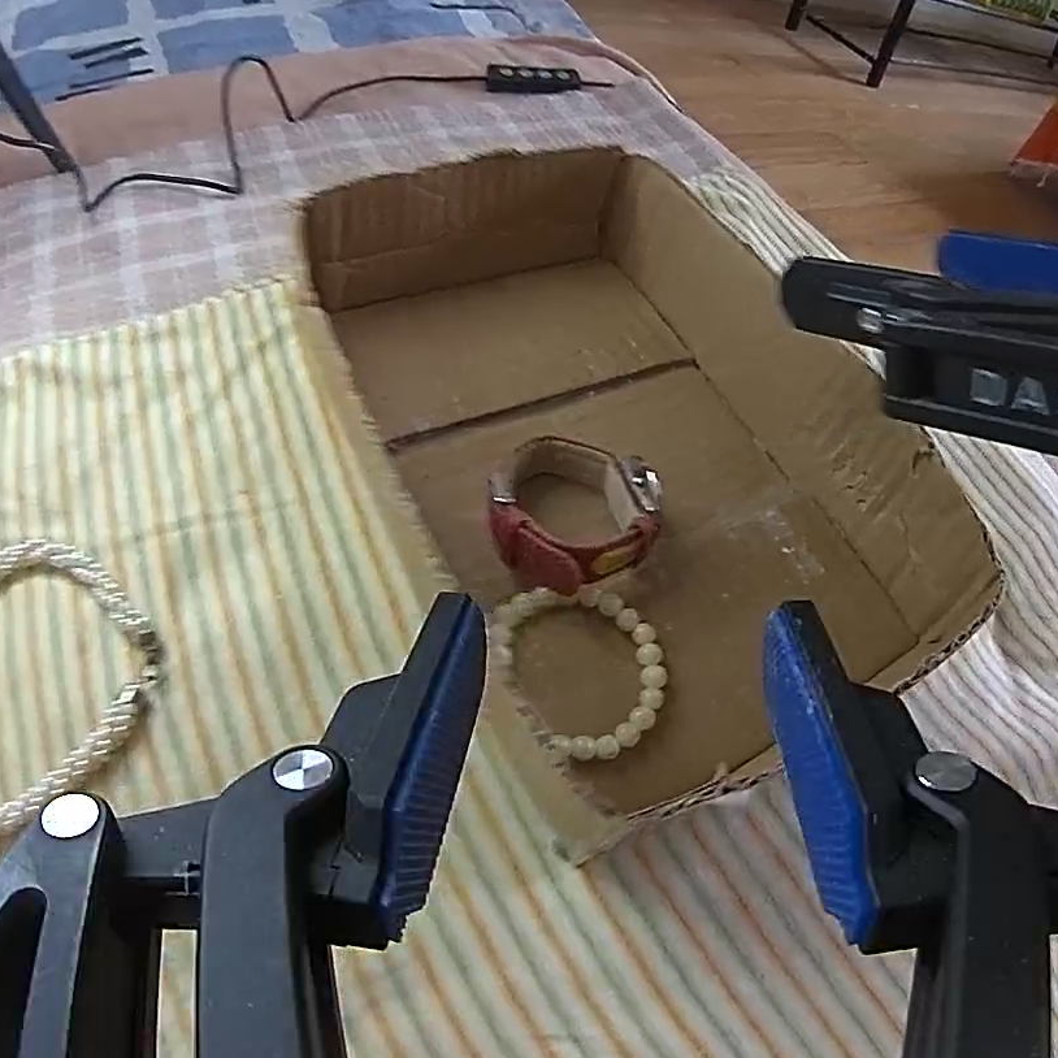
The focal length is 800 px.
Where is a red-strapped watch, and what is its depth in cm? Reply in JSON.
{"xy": [540, 559], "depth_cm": 25.0}
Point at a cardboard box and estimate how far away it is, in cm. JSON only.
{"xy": [503, 300], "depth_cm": 35.6}
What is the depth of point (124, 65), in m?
0.490
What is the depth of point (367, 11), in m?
0.616
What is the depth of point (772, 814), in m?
0.230
